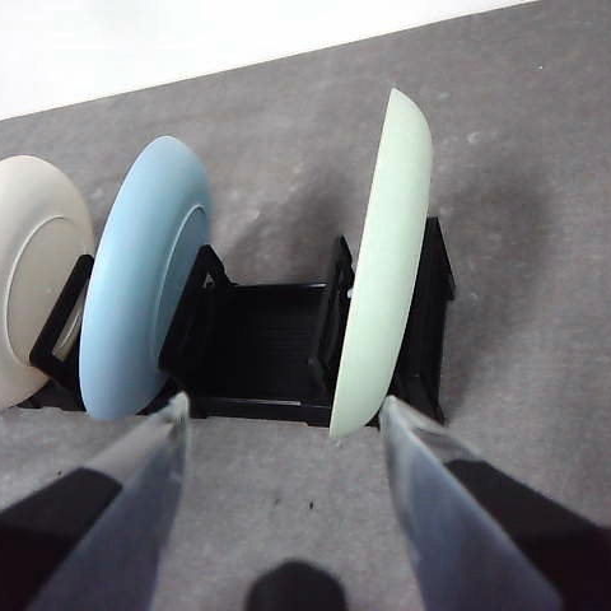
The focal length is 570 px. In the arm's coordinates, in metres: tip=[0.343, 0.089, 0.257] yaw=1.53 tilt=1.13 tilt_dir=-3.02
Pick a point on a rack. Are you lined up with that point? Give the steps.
Rack: pixel (266, 345)
Going straight down, the gripper lands: below the image
Gap right in the image ~ -0.093 m
Gap up in the image ~ 0.207 m
Image right, in the arm's axes = (cos(yaw), sin(yaw)) = (cos(1.53), sin(1.53)) = (0.041, 0.999)
Image up, in the arm's axes = (-sin(yaw), cos(yaw)) = (-0.999, 0.041)
Move = gap right * image right + gap up * image up = -0.093 * (0.041, 0.999) + 0.207 * (-0.999, 0.041) = (-0.211, -0.084) m
New position = tip + move = (0.343, 0.089) + (-0.211, -0.084) = (0.132, 0.005) m
Distance to move = sqrt((-0.211)**2 + (-0.084)**2) = 0.227 m
Lined up (within 0.02 m)? 0.227 >= 0.02, so no
